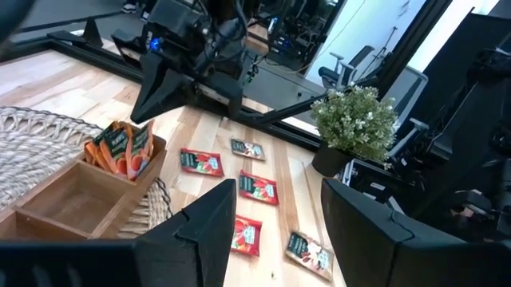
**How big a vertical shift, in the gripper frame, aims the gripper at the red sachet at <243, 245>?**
19.2cm down relative to the gripper axis.

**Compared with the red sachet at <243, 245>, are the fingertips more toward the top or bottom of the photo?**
The fingertips are closer to the top edge than the red sachet at <243, 245>.

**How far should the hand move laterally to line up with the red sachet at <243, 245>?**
Estimate: 2.9cm left.

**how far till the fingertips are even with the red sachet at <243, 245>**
About 18.7cm, forward only.

